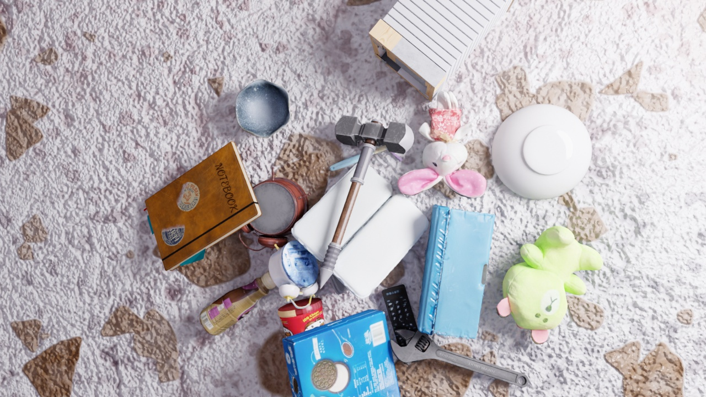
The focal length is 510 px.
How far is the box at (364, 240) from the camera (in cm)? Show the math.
Edges: (408, 198), (334, 275)
Physical span ≈ 19.7 cm
Apparent span = sqrt((408 - 334)^2 + (275 - 198)^2) = 107 px
Depth = focal length * physical span / apparent span = 510 * 19.7 / 107 = 93.9 cm
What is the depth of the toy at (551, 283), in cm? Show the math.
Edges: (571, 231), (503, 317)
Physical span ≈ 19.8 cm
Apparent span = sqrt((571 - 503)^2 + (317 - 231)^2) = 110 px
Depth = focal length * physical span / apparent span = 510 * 19.8 / 110 = 91.8 cm
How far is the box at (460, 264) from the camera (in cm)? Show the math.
Edges: (464, 210), (445, 336)
Physical span ≈ 23.2 cm
Apparent span = sqrt((464 - 445)^2 + (336 - 210)^2) = 127 px
Depth = focal length * physical span / apparent span = 510 * 23.2 / 127 = 93.2 cm
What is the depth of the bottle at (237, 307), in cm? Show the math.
Edges: (203, 327), (273, 281)
Physical span ≈ 16.4 cm
Apparent span = sqrt((273 - 203)^2 + (327 - 281)^2) = 84 px
Depth = focal length * physical span / apparent span = 510 * 16.4 / 84 = 99.6 cm
